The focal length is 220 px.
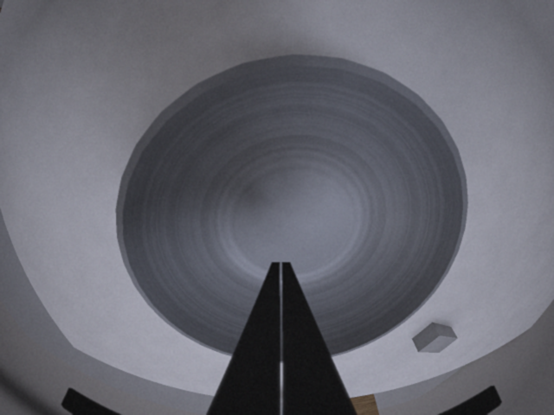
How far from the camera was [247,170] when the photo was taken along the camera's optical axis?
0.096 metres

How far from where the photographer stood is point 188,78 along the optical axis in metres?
0.081

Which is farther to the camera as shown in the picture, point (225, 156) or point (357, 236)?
point (357, 236)

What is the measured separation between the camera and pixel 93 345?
0.195m

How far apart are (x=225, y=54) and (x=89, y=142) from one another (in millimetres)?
86

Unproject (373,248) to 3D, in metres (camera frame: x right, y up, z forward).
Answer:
(0.052, -0.022, 0.113)

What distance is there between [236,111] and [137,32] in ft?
0.241

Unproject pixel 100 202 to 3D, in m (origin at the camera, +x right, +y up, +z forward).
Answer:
(-0.105, 0.003, 0.105)

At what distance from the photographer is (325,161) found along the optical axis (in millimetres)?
96

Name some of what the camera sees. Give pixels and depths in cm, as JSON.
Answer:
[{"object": "block", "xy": [434, 338], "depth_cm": 16.2}, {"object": "bowl", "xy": [295, 196], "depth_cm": 10.3}]

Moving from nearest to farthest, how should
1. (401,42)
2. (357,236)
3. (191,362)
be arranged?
1. (401,42)
2. (357,236)
3. (191,362)

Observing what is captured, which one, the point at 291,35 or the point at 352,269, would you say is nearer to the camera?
the point at 291,35

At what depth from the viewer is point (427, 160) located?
70mm

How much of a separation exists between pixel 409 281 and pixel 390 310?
0.020 m

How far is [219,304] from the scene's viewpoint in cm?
11.2

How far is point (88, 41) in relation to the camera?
6.4cm

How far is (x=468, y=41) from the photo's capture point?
0.067 meters

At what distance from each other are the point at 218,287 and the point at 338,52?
13.0cm
